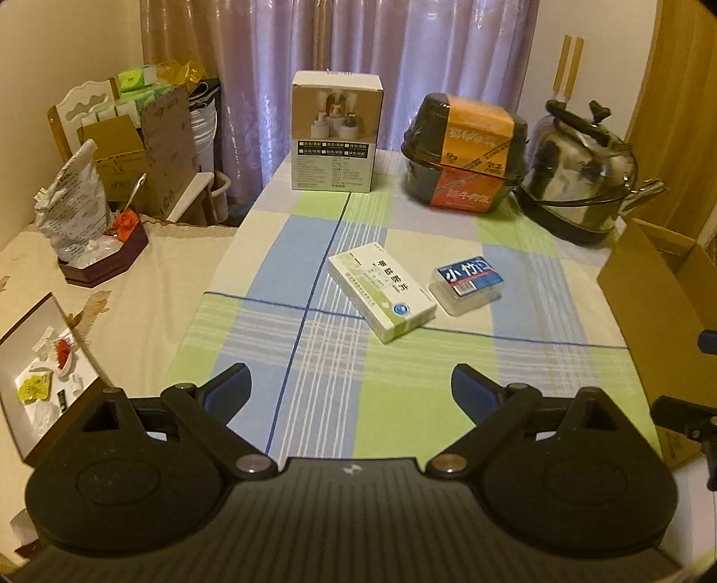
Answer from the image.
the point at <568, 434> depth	0.061 metres
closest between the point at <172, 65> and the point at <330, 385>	The point at <330, 385>
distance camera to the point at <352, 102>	0.431 metres
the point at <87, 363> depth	0.440 metres
